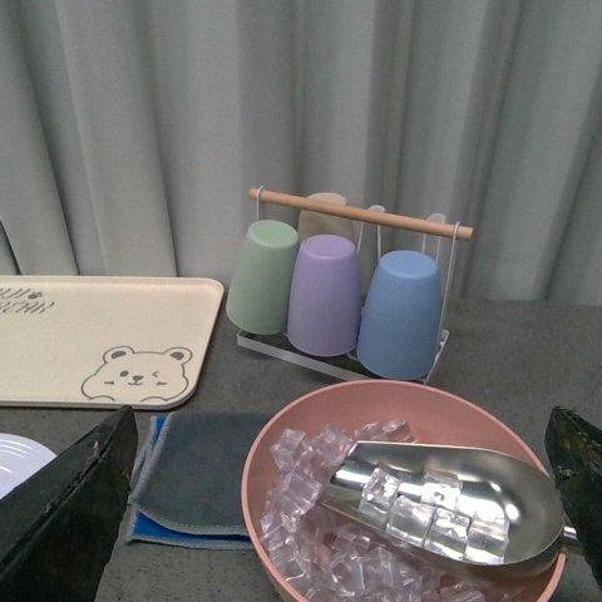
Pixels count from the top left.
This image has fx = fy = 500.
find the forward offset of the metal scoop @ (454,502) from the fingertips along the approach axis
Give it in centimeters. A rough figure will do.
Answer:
approximately 14 centimeters
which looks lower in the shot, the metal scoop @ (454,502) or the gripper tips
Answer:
the metal scoop @ (454,502)
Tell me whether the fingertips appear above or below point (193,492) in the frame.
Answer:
above
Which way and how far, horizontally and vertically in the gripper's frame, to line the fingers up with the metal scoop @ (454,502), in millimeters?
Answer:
right 96 millimeters / down 196 millimeters
